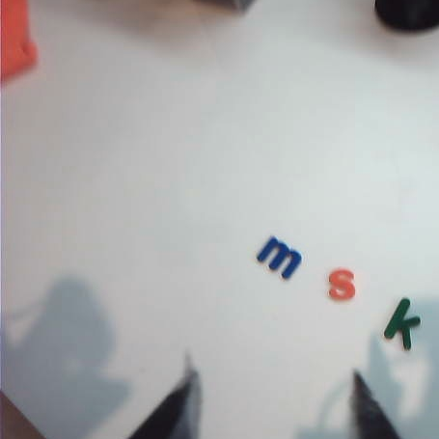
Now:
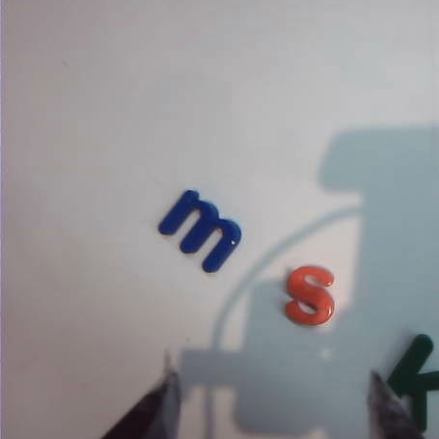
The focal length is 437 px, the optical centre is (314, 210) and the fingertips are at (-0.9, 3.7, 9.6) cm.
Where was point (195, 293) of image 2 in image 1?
[277, 292]
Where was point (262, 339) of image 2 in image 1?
[315, 310]
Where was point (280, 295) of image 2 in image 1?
[324, 287]
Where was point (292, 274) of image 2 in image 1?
[330, 274]
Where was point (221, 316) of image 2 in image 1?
[292, 301]
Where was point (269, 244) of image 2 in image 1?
[317, 260]
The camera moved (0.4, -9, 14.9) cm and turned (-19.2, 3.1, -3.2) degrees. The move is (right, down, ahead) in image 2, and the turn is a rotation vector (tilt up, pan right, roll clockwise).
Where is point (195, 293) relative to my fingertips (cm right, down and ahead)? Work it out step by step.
In image 1: (277, 292)
Lens distortion: small
Corrected for the turn = (277, 292) rotated by (19.2, -3.1, 3.2) degrees = (253, 141)
Disparity in y = 141 - 293 = -152 px
Pixels from centre = 141 - 210 = -69 px
Depth = (focal length · move down - pixels from centre · move ahead) / disparity = (437 · (-9) - (-69) · 14.9) / (-152) = (-3933 - (-1028.1)) / (-152) = -2904.9 / (-152) = 19.1 cm
Right of the camera = (x - centre x) · depth / focal length = (195 - 314) · 19.1 / 437 = -5.2 cm
Down from the camera = (y - centre y) · depth / focal length = (293 - 210) · 19.1 / 437 = 3.6 cm
From the fingertips = (right, down, depth) - fingertips = (-5.2, 3.6, 19.1) - (-0.9, 3.7, 9.6) = (-4.3, -0.1, 9.5) cm
Between the fingers? no
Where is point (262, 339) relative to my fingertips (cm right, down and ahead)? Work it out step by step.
In image 1: (315, 310)
Lens distortion: small
Corrected for the turn = (315, 310) rotated by (19.2, -3.1, 3.2) degrees = (290, 161)
Disparity in y = 161 - 339 = -178 px
Pixels from centre = 161 - 210 = -49 px
Depth = (focal length · move down - pixels from centre · move ahead) / disparity = (437 · (-9) - (-49) · 14.9) / (-178) = (-3933 - (-730.1)) / (-178) = -3202.9 / (-178) = 18.0 cm
Right of the camera = (x - centre x) · depth / focal length = (262 - 314) · 18.0 / 437 = -2.1 cm
Down from the camera = (y - centre y) · depth / focal length = (339 - 210) · 18.0 / 437 = 5.3 cm
From the fingertips = (right, down, depth) - fingertips = (-2.1, 5.3, 18.0) - (-0.9, 3.7, 9.6) = (-1.2, 1.6, 8.4) cm
Between the fingers? no
